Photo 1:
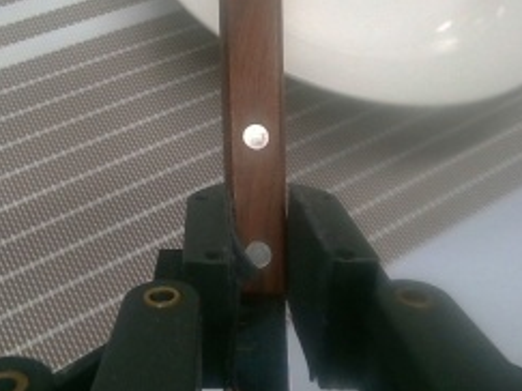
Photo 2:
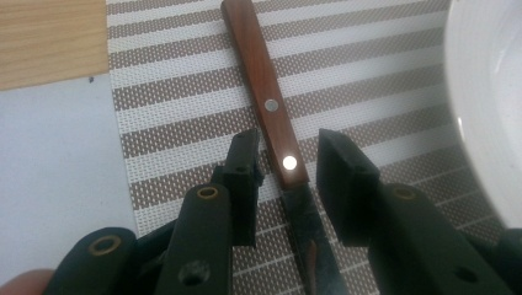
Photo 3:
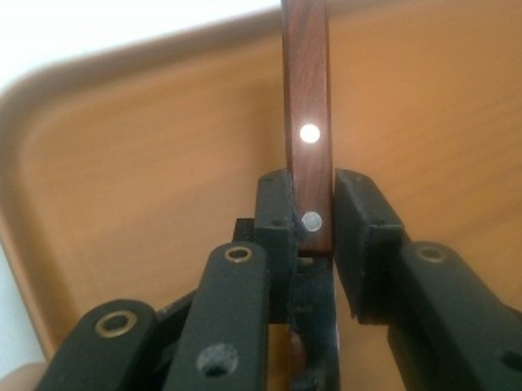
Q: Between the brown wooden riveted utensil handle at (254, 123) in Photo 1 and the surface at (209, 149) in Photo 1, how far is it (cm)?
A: It comes to 10.2 cm.
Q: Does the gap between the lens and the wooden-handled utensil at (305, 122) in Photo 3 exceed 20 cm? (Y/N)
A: N
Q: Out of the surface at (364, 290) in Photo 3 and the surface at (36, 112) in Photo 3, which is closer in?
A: I'd say the surface at (364, 290) in Photo 3.
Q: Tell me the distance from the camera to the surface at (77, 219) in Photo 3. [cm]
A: Estimated at 12.1 cm.
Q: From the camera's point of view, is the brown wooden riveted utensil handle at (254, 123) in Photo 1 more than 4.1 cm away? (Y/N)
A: Y
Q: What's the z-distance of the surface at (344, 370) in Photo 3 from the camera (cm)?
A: Close to 12.1 cm.
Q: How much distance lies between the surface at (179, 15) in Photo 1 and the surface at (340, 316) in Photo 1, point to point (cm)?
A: Best guess: 19.0 cm.
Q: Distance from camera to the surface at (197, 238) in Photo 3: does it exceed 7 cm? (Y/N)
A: Y
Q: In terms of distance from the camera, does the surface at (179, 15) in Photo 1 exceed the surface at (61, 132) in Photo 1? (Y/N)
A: Y
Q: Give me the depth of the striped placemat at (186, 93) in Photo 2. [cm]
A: I'd estimate 12.9 cm.
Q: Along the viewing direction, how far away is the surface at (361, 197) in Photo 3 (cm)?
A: Roughly 8.6 cm from the viewpoint.
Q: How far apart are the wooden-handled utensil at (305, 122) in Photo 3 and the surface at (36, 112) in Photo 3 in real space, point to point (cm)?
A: The distance is about 9.5 cm.
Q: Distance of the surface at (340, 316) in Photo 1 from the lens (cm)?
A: Estimated at 7.8 cm.
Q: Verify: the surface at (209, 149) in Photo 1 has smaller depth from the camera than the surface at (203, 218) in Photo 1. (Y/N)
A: N
